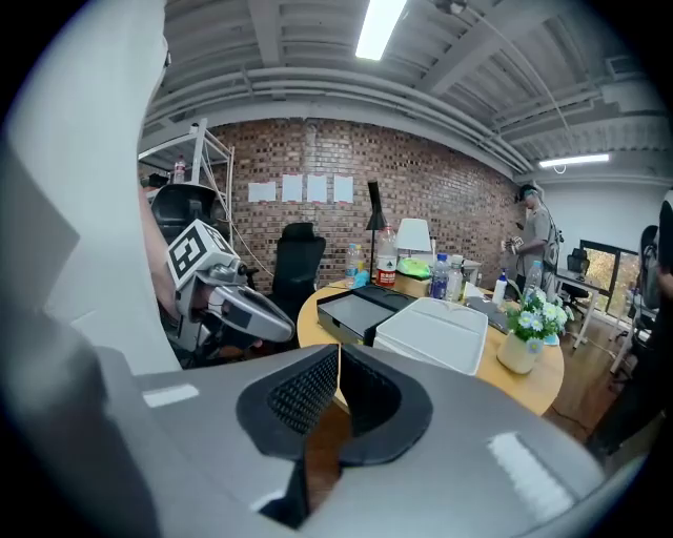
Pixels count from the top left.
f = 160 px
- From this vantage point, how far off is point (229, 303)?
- Approximately 0.16 meters.
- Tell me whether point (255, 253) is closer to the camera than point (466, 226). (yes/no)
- Yes
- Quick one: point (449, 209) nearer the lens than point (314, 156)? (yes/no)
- No
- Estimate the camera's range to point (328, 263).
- Around 1.85 meters.
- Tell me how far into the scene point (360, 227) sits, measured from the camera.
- The camera is 1.82 meters from point (360, 227).
